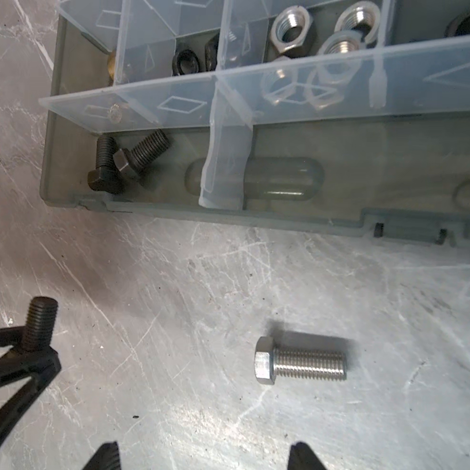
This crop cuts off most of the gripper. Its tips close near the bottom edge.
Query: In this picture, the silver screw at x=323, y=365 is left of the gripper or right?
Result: My answer: right.
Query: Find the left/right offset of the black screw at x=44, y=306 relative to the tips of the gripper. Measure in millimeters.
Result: Estimate: 90mm to the left.
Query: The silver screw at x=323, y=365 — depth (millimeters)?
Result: The depth is 177mm.
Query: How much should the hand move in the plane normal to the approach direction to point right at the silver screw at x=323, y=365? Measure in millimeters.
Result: Shift 68mm to the right and 33mm down.
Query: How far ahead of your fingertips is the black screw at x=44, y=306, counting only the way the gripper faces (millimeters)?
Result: That'd be 97mm.
